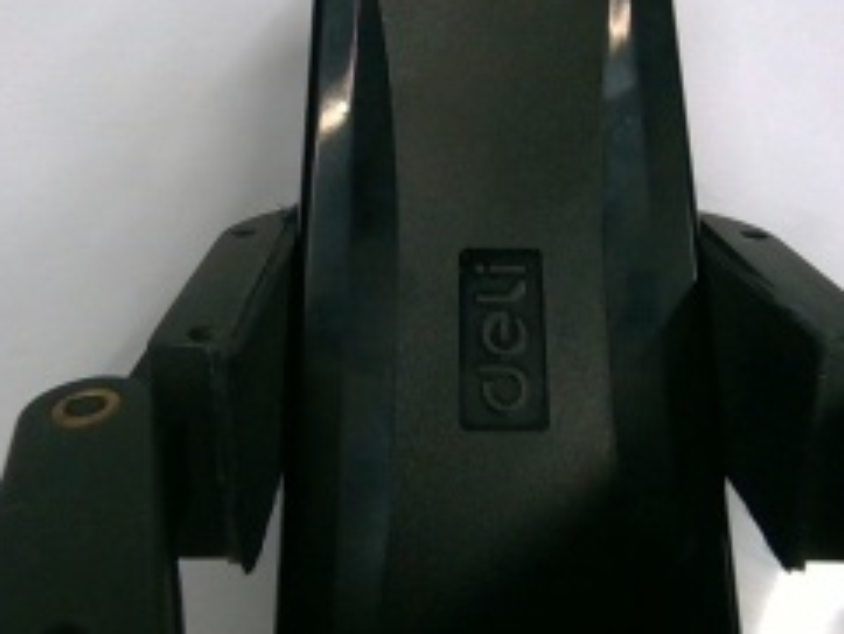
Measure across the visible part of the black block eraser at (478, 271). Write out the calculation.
Real span ≈ 4.2 cm
Opposite edges: (302, 271), (695, 271)
Apparent span = 695 − 302 = 393 px
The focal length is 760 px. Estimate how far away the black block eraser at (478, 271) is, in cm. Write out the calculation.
Distance = focal length × real span / apparent span = 760 × 4.2 / 393 = 8.1 cm
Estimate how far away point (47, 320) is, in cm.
12.7
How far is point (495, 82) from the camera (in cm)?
8.8
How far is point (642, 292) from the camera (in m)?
0.081
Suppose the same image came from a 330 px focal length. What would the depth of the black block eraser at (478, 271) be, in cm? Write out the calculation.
Distance = focal length × real span / apparent span = 330 × 4.2 / 393 = 3.5 cm
